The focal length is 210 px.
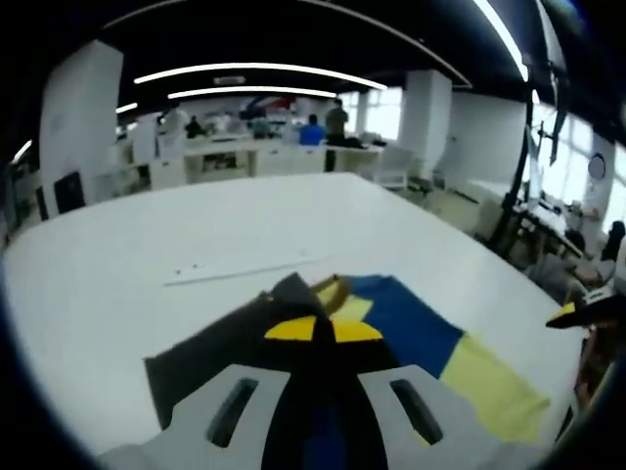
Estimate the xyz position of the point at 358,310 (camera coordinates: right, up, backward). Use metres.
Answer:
(0.052, -0.111, -0.268)

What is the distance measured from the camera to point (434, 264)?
0.38m

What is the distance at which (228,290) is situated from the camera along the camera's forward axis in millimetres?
284

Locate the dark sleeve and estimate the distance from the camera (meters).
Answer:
(216,352), 0.185 meters

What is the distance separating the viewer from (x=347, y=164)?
10.905ft

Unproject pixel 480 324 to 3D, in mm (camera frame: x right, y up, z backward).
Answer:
(256, -152, -233)

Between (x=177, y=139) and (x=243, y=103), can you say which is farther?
(x=243, y=103)

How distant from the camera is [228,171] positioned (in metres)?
4.07

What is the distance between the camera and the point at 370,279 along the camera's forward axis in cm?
32.4

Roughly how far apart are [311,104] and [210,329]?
6.61 meters

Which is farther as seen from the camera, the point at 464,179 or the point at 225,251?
the point at 464,179

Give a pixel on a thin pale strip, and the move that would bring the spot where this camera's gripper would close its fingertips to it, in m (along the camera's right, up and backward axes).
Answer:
(235,272), offset (-0.139, -0.021, -0.196)

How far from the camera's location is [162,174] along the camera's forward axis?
1580 mm

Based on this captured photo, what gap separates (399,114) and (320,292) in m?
5.18

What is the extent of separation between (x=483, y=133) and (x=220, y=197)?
472.2cm

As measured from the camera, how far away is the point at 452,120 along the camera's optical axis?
137.51 inches

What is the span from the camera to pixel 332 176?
950 millimetres

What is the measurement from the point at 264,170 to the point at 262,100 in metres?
4.49

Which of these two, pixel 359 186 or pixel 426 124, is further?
pixel 426 124
